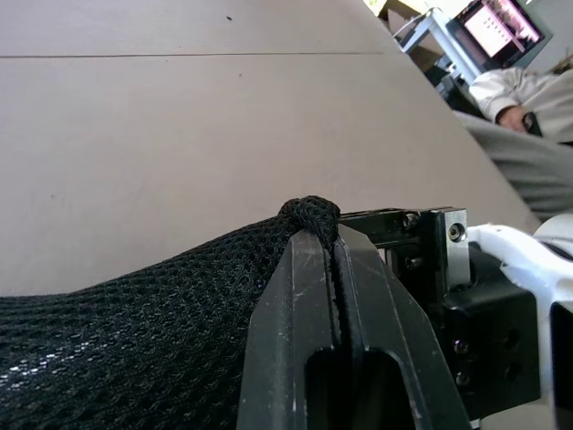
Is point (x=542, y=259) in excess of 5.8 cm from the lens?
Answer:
yep
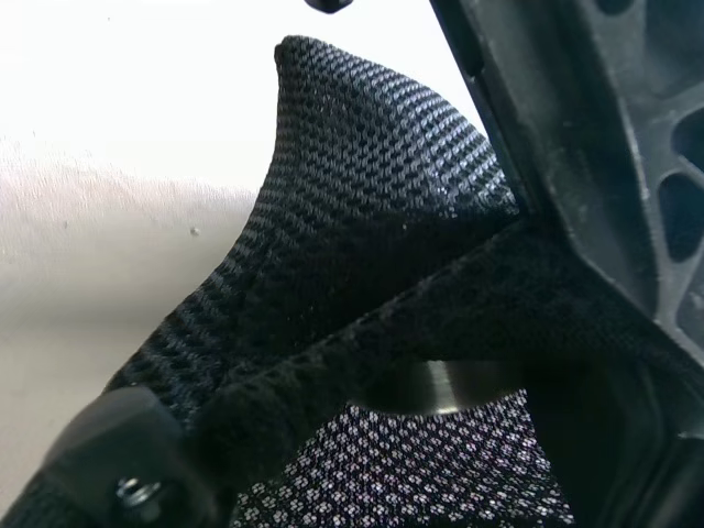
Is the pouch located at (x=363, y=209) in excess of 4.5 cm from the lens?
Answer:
yep
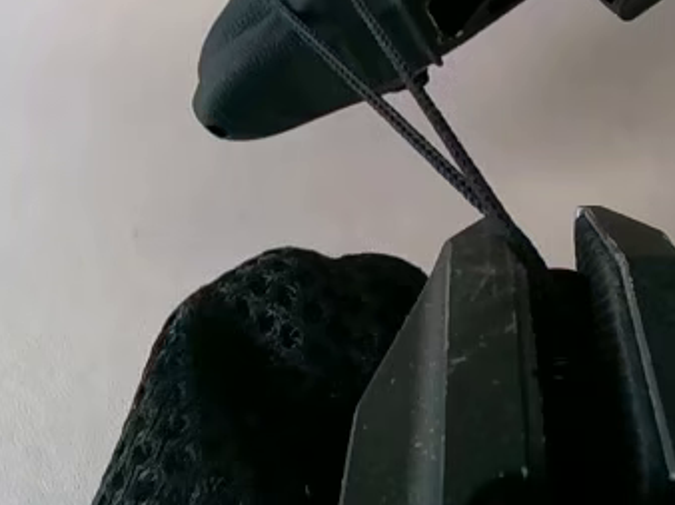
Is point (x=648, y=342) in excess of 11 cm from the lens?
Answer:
nope
